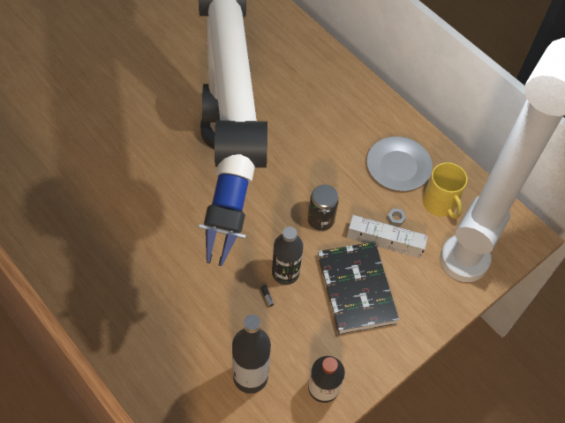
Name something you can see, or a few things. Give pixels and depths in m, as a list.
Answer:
- mug (442, 198): 1.872 m
- plate (399, 163): 2.011 m

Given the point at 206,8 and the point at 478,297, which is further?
the point at 478,297

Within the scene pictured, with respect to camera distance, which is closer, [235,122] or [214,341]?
[235,122]

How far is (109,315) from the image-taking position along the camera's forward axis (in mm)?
1770

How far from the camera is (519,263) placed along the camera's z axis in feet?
6.181

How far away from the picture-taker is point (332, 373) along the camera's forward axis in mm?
1588

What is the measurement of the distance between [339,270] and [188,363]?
0.402 metres

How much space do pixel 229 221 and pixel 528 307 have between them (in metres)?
1.436

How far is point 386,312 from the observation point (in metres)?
1.778

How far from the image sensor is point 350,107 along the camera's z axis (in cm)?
210.2

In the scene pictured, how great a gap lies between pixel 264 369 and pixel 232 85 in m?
0.578

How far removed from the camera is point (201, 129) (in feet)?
6.570

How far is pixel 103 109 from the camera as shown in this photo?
2062 mm

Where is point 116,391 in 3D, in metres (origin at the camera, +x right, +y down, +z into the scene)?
(-0.353, 0.383, 1.683)

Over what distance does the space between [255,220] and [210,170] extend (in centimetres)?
18.3

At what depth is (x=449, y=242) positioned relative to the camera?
6.114 feet

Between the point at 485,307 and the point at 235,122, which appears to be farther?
the point at 485,307

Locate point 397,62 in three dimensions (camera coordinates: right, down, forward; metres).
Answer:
(0.314, -0.407, 2.162)
